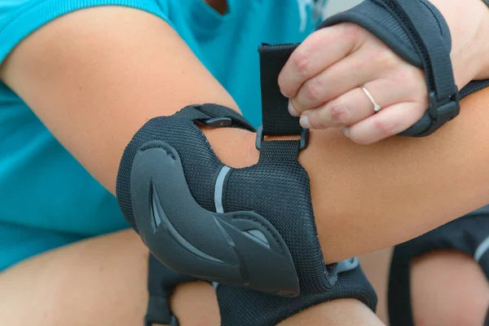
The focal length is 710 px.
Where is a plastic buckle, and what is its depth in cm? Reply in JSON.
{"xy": [262, 137], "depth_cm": 67.3}
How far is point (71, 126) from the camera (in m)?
0.710
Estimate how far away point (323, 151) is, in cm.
64.4
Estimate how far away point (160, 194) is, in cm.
65.5
